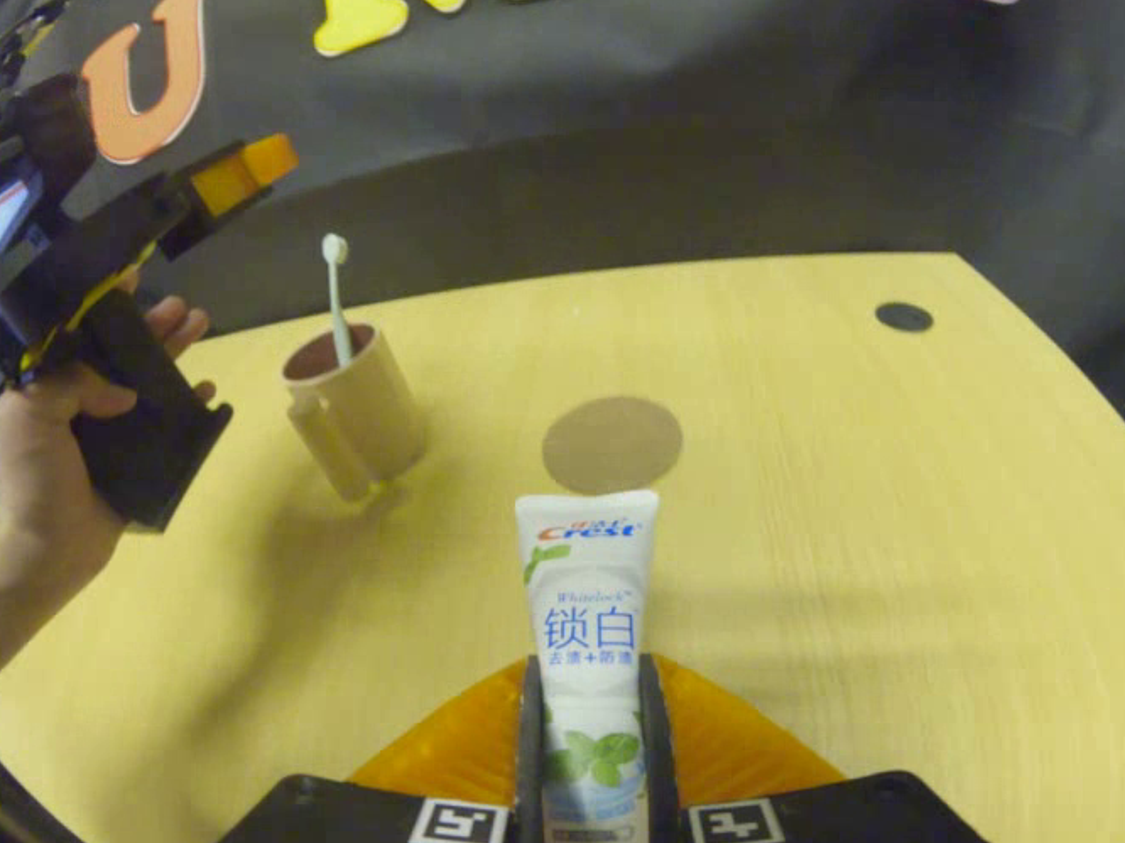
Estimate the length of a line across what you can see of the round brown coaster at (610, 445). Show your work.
True size ≈ 9.8 cm
Edge pixels: (541, 453), (683, 434)
Size in pixels = sqrt((683 - 541)^2 + (453 - 434)^2) = 143 px
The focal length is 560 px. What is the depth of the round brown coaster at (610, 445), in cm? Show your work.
Depth = focal length * true size / size in pixels = 560 * 9.8 / 143 = 38.4 cm
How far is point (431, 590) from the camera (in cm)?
30.7
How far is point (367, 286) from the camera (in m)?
0.62
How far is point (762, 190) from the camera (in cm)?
48.8
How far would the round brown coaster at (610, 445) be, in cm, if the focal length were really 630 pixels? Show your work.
Depth = focal length * true size / size in pixels = 630 * 9.8 / 143 = 43.2 cm
